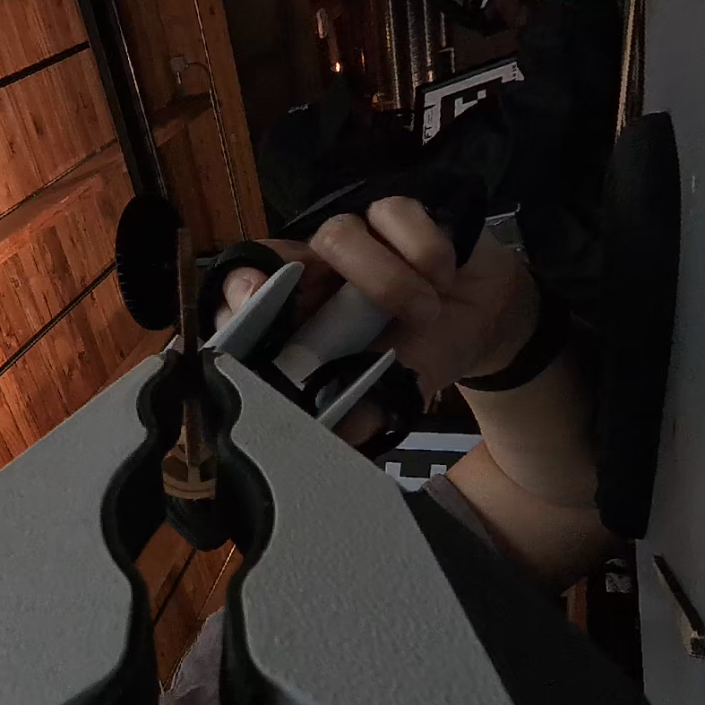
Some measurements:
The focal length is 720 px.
distance from the spot at pixel x=226, y=515 to the spot at pixel x=266, y=557 in inches? A rough figure will do.
1 inch.

How far away does the spot at pixel x=341, y=618 sit from the point where this was shot in inches? A rough figure will do.
3 inches.

Which of the spot at pixel x=235, y=537 and the spot at pixel x=266, y=557 is at the front, depth-wise?
The spot at pixel x=266, y=557.

In this image, which is closer: the spot at pixel x=31, y=78 or the spot at pixel x=226, y=515?
The spot at pixel x=226, y=515.

Could you estimate how far the spot at pixel x=262, y=255 is from the camera in inches? A rough figure will do.
11 inches.

How far does the camera sit from the spot at pixel x=331, y=238 in inches? A rough figure will do.
11 inches.

What's the 3D distance the spot at pixel x=331, y=238 to the spot at pixel x=31, y=78 in inches? A rough figure will do.
167 inches.

